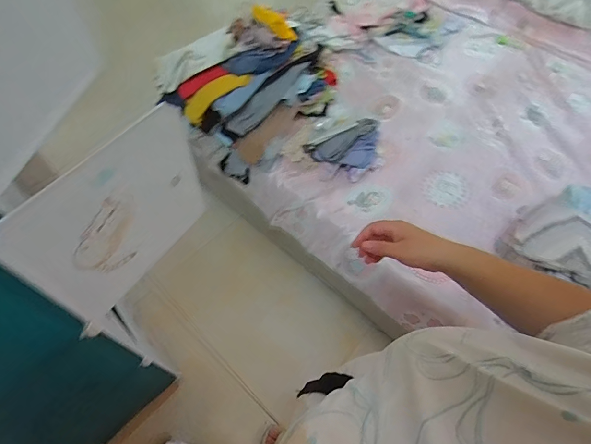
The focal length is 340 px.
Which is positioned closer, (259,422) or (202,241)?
(259,422)

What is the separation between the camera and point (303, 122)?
4.365ft

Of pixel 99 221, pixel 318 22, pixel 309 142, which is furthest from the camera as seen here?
pixel 318 22

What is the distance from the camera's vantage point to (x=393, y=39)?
196.8 cm

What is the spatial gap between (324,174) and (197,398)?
939 mm

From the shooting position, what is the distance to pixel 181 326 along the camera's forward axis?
1.353m

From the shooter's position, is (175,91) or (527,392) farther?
(175,91)

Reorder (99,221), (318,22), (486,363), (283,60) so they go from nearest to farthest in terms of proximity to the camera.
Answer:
(486,363), (99,221), (283,60), (318,22)

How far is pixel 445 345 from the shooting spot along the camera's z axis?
12.42 inches

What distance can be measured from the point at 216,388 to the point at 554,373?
123.2 centimetres

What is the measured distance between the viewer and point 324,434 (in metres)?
0.285

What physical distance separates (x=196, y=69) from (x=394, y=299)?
1.050m

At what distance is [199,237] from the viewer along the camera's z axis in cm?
144.3

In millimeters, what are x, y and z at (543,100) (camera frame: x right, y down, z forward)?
(1341, -657, 1855)

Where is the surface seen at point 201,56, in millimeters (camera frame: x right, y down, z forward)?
(-322, -566, 1180)

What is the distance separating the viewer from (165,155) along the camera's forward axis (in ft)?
2.112

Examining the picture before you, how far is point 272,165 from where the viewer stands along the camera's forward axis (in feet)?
4.224

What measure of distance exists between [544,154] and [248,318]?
5.118ft

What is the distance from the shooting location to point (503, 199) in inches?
55.77

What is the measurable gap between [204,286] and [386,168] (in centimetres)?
88.0

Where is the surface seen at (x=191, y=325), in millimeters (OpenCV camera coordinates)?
(-414, 411, 1364)

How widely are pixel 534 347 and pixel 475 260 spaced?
174mm
